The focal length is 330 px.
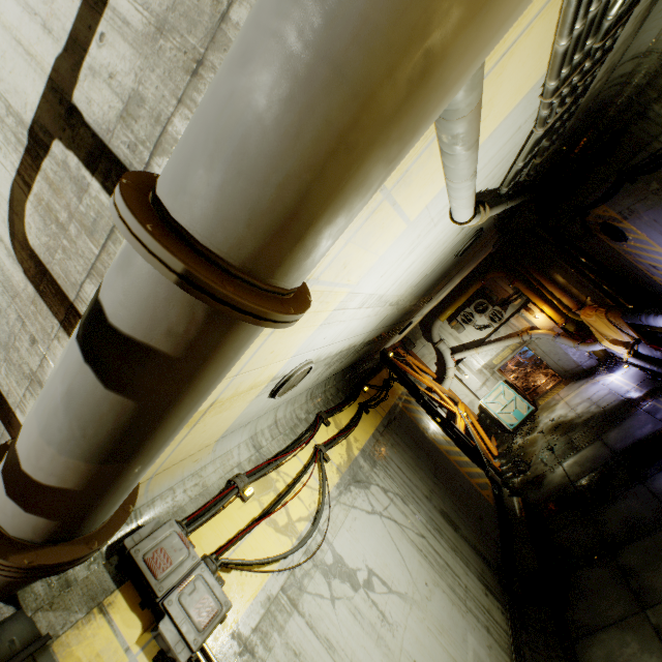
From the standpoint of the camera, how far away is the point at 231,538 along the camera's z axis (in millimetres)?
4234

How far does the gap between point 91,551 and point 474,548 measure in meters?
8.97

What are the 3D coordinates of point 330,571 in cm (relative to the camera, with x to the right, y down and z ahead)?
(-1, 352, 485)

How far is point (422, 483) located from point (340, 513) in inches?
141

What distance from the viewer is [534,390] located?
60.7ft

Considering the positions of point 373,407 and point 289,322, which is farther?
point 373,407

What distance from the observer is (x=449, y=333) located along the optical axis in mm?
18266

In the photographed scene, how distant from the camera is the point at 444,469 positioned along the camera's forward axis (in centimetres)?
1011

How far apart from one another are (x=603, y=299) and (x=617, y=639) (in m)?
14.1

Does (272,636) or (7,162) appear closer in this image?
(7,162)

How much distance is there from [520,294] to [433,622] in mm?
15327

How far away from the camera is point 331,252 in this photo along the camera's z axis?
2545 millimetres

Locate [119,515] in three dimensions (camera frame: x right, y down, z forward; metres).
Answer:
(-1.01, 0.88, 1.59)

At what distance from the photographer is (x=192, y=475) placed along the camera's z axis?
4.41 meters

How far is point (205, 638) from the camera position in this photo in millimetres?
3166

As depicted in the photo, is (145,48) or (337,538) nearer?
(145,48)

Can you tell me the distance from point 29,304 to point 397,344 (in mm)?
16647

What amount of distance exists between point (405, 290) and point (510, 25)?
19.4ft

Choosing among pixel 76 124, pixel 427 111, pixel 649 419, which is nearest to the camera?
pixel 427 111

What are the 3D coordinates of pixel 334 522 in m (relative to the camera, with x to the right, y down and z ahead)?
(0.06, 3.24, 5.59)

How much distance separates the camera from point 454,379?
1838 centimetres

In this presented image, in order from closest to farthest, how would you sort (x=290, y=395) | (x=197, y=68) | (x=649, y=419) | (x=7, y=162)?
(x=197, y=68) < (x=7, y=162) < (x=290, y=395) < (x=649, y=419)

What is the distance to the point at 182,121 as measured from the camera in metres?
1.51
